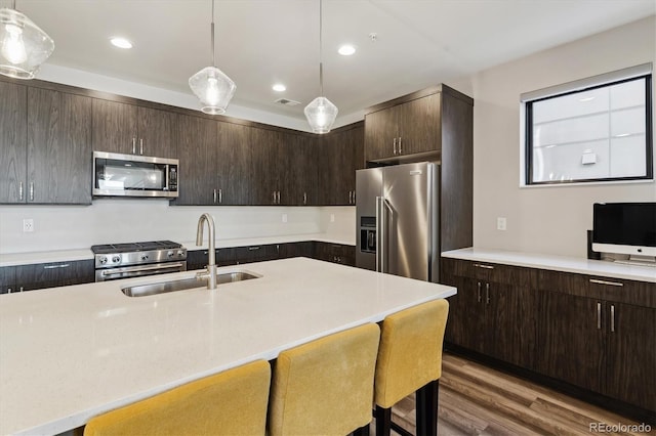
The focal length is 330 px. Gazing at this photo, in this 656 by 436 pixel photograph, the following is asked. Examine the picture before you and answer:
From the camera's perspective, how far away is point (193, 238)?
4.04 meters

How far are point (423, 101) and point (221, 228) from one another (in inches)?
113

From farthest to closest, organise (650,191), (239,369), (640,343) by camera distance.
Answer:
(650,191) → (640,343) → (239,369)

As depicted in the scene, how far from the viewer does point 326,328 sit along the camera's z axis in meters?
1.15

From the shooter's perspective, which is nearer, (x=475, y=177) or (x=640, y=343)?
(x=640, y=343)

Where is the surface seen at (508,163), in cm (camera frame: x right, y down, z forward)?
(174, -53, 317)

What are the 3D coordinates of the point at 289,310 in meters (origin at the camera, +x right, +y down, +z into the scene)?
(-0.16, 0.38, 1.34)

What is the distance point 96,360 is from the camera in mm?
907

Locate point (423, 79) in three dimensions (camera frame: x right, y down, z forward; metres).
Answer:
(1.03, -1.49, 3.53)

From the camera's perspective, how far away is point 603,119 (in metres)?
2.71

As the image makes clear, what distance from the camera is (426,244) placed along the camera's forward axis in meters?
3.03

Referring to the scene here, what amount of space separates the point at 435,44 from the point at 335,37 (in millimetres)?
853

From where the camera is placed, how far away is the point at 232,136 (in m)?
4.05

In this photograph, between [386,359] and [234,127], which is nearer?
[386,359]

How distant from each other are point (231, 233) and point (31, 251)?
1991 mm

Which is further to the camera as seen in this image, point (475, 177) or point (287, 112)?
point (287, 112)

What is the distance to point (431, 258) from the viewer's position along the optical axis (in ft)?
9.93

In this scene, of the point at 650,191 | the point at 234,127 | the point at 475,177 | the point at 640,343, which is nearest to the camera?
the point at 640,343

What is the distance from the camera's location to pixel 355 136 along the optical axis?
14.1 ft

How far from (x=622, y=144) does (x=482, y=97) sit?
4.10 feet

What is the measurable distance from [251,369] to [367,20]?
2.48 m

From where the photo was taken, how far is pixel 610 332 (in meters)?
2.13

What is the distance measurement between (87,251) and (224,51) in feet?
7.46
